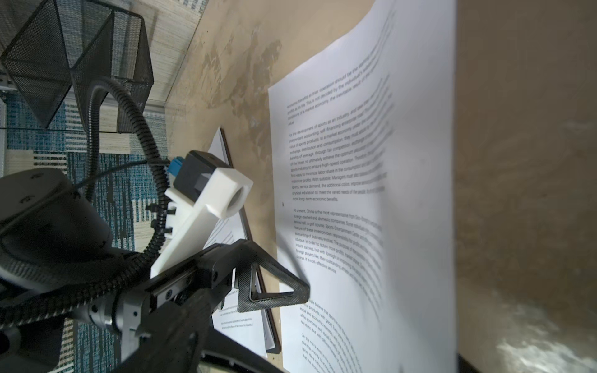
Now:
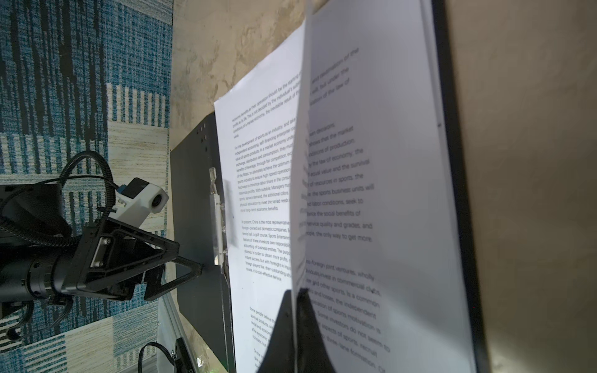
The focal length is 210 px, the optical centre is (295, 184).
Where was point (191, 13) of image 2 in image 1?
[175, 150]
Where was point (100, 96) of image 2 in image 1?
[128, 209]
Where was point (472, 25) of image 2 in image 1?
[231, 146]
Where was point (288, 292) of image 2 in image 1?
moved
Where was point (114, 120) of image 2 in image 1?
[137, 221]
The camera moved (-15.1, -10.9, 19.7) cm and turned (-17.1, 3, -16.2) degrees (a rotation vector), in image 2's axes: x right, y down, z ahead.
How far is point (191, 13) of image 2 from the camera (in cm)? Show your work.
Same point in image 1: (175, 150)
Lens distortion: small, but non-square pixels can throw off triangulation
Depth ≈ 33.0 cm
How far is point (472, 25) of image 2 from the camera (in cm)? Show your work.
Same point in image 1: (231, 146)
Lens distortion: small, but non-square pixels can throw off triangulation
Depth ≈ 8.4 cm
